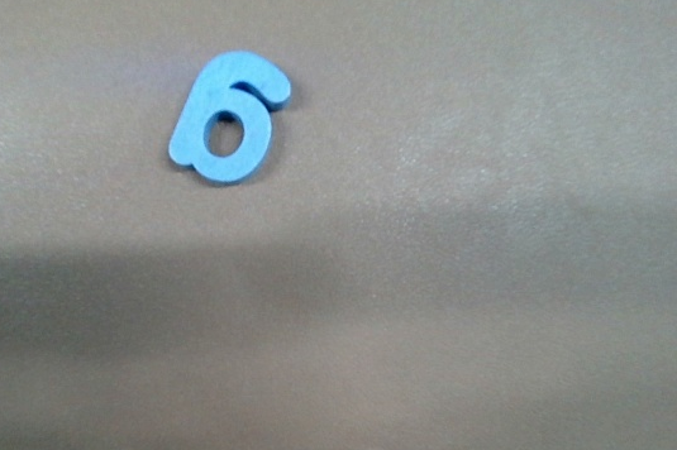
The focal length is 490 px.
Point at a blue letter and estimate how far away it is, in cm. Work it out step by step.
Position in the image: (239, 86)
Endpoints: (205, 177), (256, 55)
Size in pixels = sqrt((256 - 205)^2 + (177 - 55)^2) = 132 px
Physical size ≈ 3.3 cm
Depth = focal length * physical size / size in pixels = 490 * 3.3 / 132 = 12.2 cm
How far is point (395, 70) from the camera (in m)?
0.13
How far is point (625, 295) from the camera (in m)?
0.14
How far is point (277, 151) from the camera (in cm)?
13.3
